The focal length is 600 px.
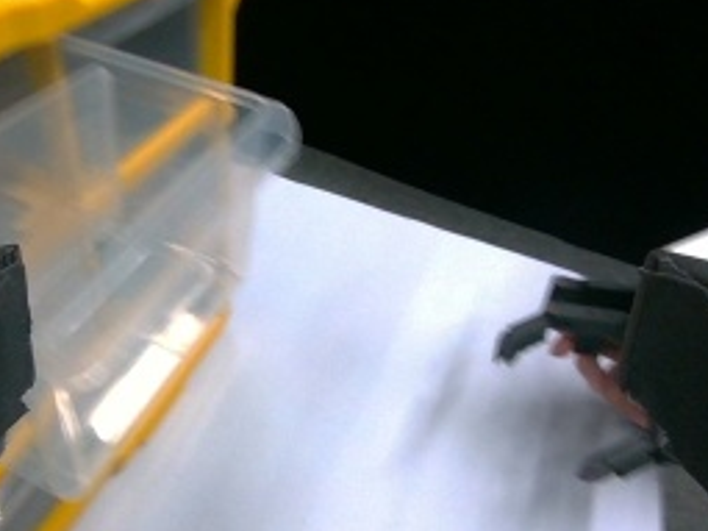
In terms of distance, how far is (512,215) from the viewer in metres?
1.561

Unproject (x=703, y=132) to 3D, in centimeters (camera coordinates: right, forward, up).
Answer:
(68.1, 128.1, 26.4)

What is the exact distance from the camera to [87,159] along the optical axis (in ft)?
0.734

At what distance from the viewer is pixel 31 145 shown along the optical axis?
0.191 m

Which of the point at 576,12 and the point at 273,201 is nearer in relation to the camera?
the point at 273,201

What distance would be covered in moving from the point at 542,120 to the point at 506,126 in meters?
0.077

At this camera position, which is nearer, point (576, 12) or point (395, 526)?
point (395, 526)

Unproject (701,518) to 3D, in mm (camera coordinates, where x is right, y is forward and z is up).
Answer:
(634, 1224, -467)

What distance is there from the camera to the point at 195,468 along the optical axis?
15.93 inches

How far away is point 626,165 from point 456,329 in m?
1.003

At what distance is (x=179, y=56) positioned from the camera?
316 millimetres

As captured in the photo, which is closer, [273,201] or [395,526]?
[395,526]

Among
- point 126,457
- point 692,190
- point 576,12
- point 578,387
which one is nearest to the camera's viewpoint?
point 126,457

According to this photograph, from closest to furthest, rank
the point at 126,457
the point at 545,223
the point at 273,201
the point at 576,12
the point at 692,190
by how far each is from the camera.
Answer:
the point at 126,457, the point at 273,201, the point at 576,12, the point at 692,190, the point at 545,223

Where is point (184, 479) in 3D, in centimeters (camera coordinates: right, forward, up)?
(-11.5, 39.8, -14.4)

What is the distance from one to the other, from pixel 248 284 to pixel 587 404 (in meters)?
0.296

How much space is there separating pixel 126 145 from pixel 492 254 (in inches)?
18.00

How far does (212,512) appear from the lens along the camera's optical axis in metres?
0.386

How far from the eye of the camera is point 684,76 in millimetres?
1225

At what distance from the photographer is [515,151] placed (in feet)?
4.752

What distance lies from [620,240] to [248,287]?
1199 mm

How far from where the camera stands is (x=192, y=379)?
45.7cm

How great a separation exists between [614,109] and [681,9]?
0.214 metres
